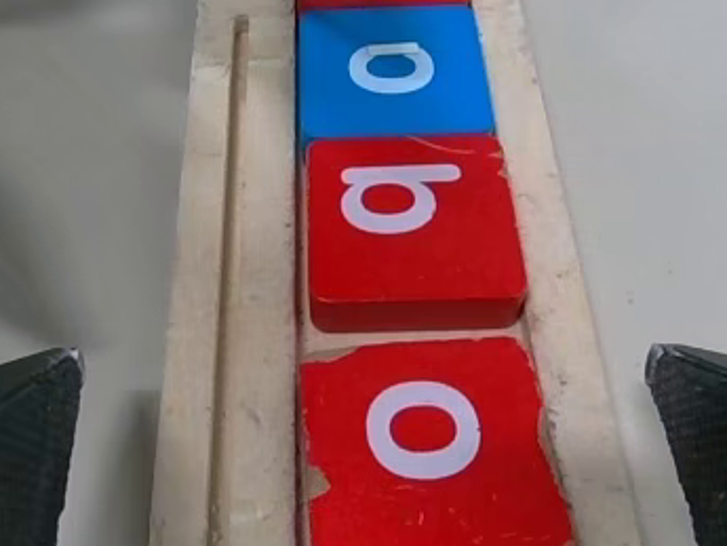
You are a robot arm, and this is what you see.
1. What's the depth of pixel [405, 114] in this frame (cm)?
About 13.2 centimetres.
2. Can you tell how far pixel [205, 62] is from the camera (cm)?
About 15.1 centimetres.
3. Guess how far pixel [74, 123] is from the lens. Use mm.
About 146 millimetres.
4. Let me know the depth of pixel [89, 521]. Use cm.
About 10.6 centimetres.
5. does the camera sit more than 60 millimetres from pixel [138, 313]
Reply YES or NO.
YES.
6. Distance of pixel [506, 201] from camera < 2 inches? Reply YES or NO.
NO.
